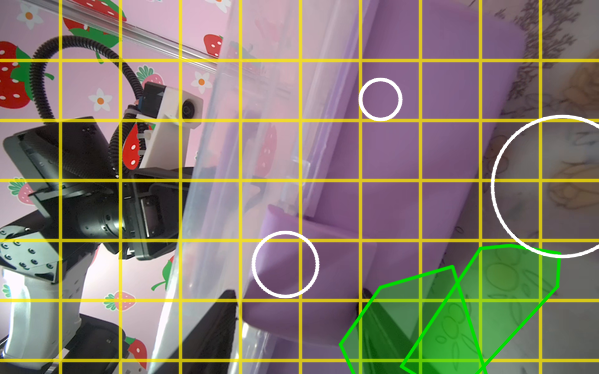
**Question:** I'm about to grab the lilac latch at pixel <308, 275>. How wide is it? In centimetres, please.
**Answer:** I'd put it at 4.4 cm.

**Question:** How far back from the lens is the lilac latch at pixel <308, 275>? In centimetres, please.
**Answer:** Roughly 8.2 cm from the viewpoint.

